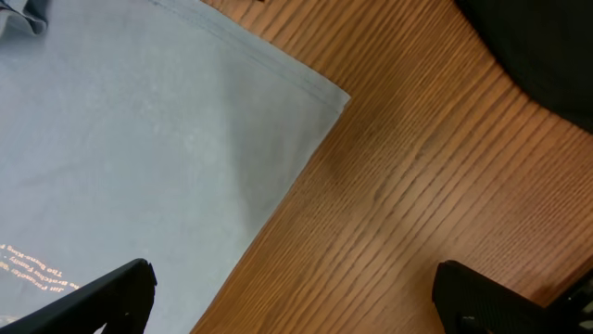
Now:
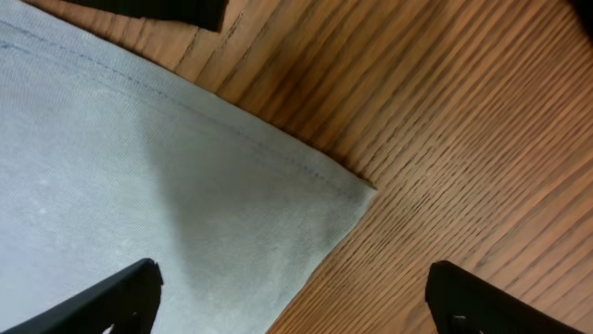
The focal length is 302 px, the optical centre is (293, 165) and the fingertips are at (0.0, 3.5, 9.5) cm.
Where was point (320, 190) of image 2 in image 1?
[316, 95]
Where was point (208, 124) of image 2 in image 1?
[254, 53]
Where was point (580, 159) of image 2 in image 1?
[469, 83]
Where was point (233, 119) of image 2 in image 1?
[269, 50]
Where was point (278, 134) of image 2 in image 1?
[293, 60]
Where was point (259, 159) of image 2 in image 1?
[282, 75]
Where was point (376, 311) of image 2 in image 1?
[353, 190]
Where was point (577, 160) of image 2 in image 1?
[467, 83]
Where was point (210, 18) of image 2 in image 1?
out of view
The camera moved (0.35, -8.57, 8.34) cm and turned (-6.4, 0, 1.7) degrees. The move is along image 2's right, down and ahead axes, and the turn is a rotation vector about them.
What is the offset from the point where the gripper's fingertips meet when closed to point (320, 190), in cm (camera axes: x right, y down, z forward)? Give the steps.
Same point in image 1: (316, 95)
Lens distortion: small
With the camera's turn undone = (316, 95) rotated by (6.4, 0, -1.7) degrees = (314, 58)
Disparity in y = 58 - 190 = -132 px
Pixels from centre = 58 - 165 = -107 px
Depth = (focal length × move down - pixels from centre × move ahead) / disparity = (302 × (-8.57) - (-107) × 8.34) / (-132) = (-2588.14 - (-892.38)) / (-132) = -1695.76 / (-132) = 12.8 cm
Right of the camera = (x - centre x) × depth / focal length = (320 - 293) × 12.8 / 302 = 1.1 cm
Down from the camera = (y - centre y) × depth / focal length = (190 - 165) × 12.8 / 302 = 1.1 cm
Offset = (right, down, depth) - fingertips = (1.1, 1.1, 12.8) - (0.0, 3.5, 9.5) = (1.1, -2.4, 3.3) cm
Between the fingers? no
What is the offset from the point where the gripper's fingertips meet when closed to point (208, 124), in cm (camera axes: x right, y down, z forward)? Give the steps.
Same point in image 1: (254, 53)
Lens distortion: small
With the camera's turn undone = (254, 53) rotated by (6.4, 0, -1.7) degrees = (248, 14)
Disparity in y = 14 - 124 = -110 px
Pixels from centre = 14 - 165 = -151 px
Depth = (focal length × move down - pixels from centre × move ahead) / disparity = (302 × (-8.57) - (-151) × 8.34) / (-110) = (-2588.14 - (-1259.34)) / (-110) = -1328.8 / (-110) = 12.1 cm
Right of the camera = (x - centre x) × depth / focal length = (208 - 293) × 12.1 / 302 = -3.4 cm
Down from the camera = (y - centre y) × depth / focal length = (124 - 165) × 12.1 / 302 = -1.6 cm
Offset = (right, down, depth) - fingertips = (-3.4, -1.6, 12.1) - (0.0, 3.5, 9.5) = (-3.4, -5.1, 2.6) cm
Between the fingers? no
